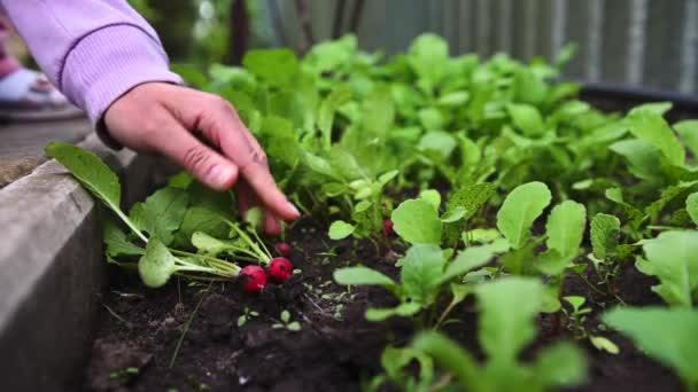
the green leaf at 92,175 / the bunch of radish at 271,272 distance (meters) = 0.156
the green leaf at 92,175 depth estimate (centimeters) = 74.1
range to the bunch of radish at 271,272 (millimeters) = 735
